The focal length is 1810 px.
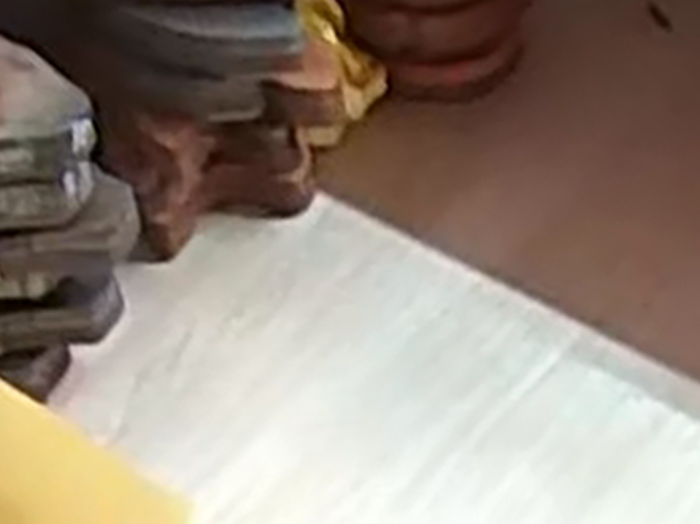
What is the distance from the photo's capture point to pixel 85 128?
2.215 ft

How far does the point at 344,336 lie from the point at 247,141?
4.33 inches

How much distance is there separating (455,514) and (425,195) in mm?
181

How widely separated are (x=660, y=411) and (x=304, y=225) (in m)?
0.193

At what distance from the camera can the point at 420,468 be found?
72.2 cm

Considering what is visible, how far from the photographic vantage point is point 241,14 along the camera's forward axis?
74.8cm

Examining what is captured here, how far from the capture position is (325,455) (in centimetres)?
72.6

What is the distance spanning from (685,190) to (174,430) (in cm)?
25.9

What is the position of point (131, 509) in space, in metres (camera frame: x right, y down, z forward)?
(-0.079, 0.089, 0.672)

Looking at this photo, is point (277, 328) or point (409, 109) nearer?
point (277, 328)

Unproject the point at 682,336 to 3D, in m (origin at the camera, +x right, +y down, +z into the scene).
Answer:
(0.139, 0.031, 0.753)

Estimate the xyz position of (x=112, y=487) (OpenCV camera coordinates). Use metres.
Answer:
(-0.086, 0.082, 0.674)

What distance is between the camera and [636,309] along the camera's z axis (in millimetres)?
765

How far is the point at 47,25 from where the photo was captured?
777mm

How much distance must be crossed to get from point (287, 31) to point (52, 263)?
13.6 cm

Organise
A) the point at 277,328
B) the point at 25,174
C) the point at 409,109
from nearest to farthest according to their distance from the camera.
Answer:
the point at 25,174, the point at 277,328, the point at 409,109

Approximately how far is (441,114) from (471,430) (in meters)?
0.202

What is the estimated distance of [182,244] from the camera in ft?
2.735

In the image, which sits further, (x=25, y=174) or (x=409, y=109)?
(x=409, y=109)

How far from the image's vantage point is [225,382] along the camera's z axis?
0.756m

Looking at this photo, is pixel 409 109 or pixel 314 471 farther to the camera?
pixel 409 109

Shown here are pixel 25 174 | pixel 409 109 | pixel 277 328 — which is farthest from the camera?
pixel 409 109

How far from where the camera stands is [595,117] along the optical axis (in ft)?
2.828
